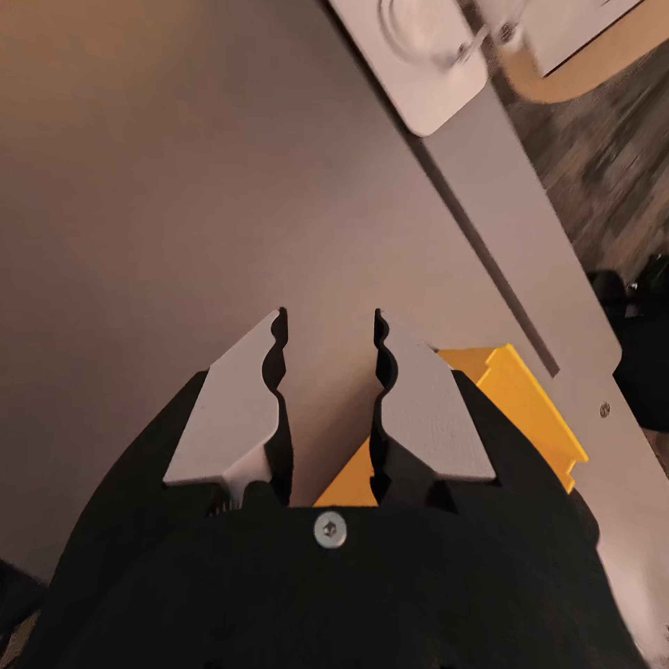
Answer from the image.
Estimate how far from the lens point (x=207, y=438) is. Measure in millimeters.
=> Around 70 millimeters.
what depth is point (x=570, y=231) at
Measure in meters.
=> That's 1.563 meters.
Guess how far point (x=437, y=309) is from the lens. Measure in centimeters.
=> 38.4 centimeters.
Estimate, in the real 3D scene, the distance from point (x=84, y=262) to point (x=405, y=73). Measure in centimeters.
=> Around 41.1 centimeters.
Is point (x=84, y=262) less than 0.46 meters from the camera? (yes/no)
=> Yes
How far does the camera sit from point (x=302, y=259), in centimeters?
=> Roughly 31.3 centimeters.
